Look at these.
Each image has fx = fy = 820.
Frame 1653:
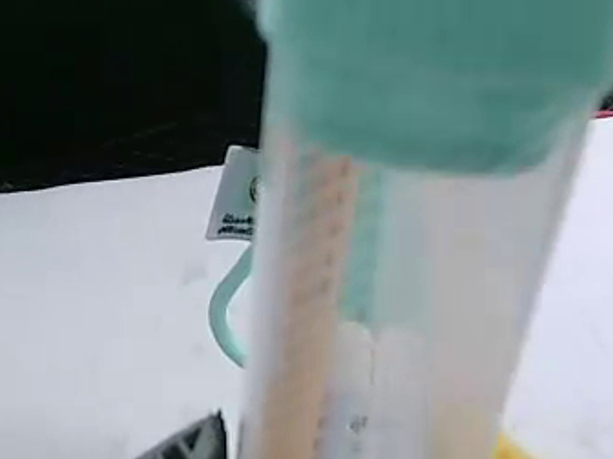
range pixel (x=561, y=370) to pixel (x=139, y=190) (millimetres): 245
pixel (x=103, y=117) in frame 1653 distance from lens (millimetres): 715
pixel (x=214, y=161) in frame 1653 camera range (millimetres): 794
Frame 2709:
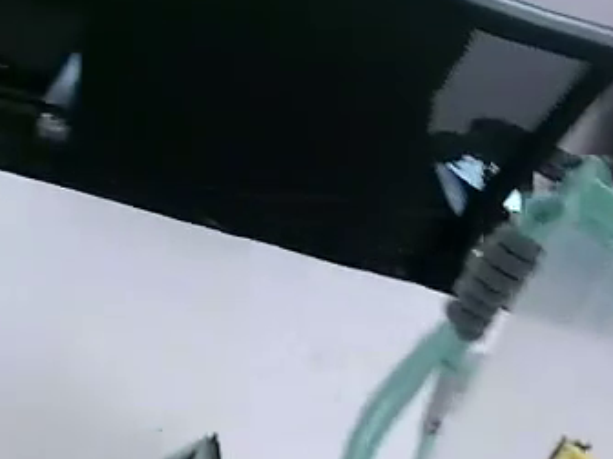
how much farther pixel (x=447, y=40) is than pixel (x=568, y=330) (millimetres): 452
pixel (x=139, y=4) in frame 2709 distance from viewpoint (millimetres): 669
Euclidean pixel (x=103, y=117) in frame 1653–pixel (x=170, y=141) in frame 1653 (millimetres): 71
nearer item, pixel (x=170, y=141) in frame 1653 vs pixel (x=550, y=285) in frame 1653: pixel (x=550, y=285) in frame 1653
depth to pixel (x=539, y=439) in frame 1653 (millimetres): 320
